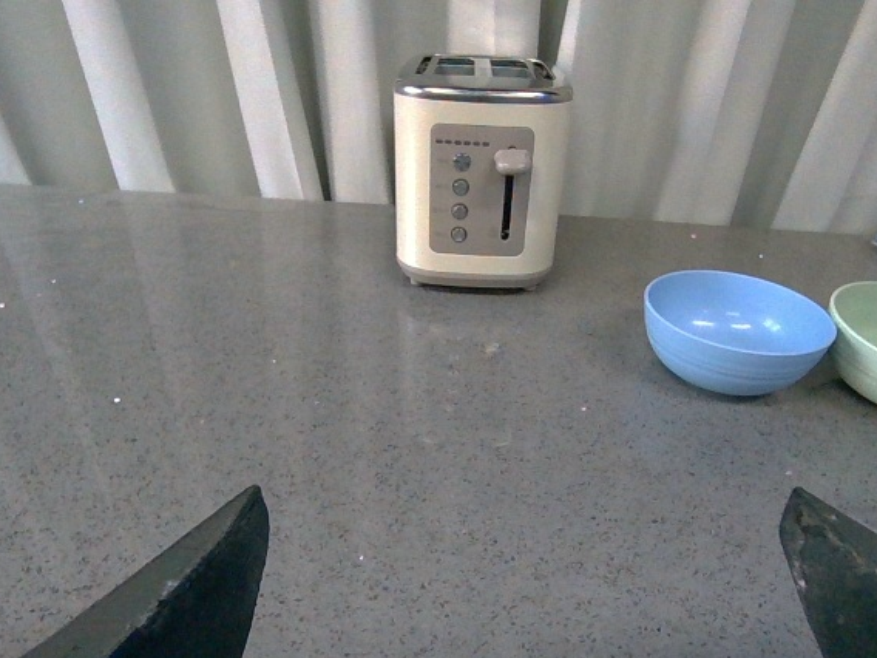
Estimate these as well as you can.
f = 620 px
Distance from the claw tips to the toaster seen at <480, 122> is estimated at 44.4 cm.
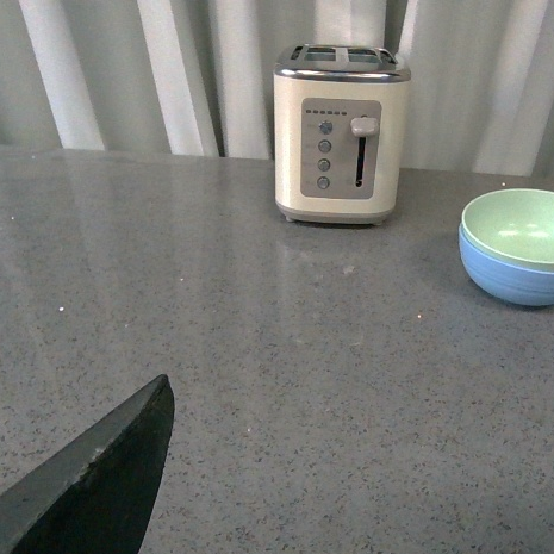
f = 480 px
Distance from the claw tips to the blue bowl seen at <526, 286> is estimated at 35.4 cm.
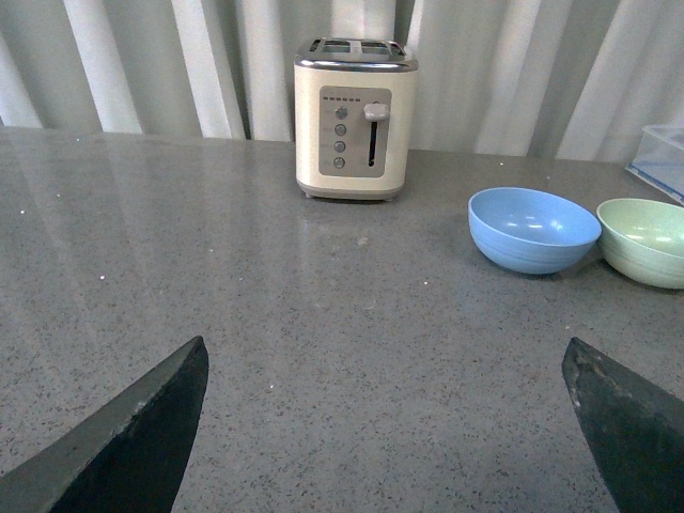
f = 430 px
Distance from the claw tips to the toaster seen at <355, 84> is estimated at 44.5 cm.
